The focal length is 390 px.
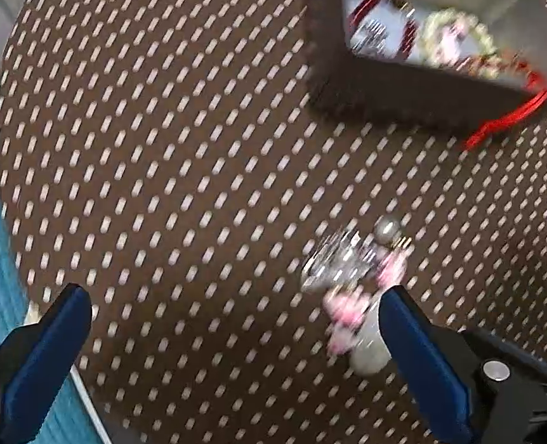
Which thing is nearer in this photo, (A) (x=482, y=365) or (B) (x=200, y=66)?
(A) (x=482, y=365)

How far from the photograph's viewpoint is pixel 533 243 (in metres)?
0.22

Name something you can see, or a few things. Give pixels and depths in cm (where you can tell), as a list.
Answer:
- dotted tablecloth (172, 154): 18.2 cm
- dark red bead bracelet (369, 18)
- tin box (445, 91): 16.3 cm
- cream bead bracelet (457, 37)

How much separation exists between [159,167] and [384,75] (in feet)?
0.37

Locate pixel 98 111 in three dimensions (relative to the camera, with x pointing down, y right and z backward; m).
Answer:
(-0.055, -0.088, -0.177)

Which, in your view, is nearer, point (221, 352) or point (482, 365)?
point (482, 365)

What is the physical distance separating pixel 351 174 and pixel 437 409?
0.14 m

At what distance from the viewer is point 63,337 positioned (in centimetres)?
8.8

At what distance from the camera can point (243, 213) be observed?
0.612 feet

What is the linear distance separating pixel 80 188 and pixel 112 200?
0.02m

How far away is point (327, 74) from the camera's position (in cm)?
16.5

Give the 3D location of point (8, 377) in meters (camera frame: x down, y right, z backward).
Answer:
(0.036, -0.056, -0.065)

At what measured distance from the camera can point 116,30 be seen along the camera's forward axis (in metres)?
0.18

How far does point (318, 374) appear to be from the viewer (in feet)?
0.61

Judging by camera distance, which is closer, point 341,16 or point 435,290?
point 341,16

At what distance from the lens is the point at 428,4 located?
216mm

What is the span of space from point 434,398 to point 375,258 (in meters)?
0.12

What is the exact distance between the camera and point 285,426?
7.00 inches
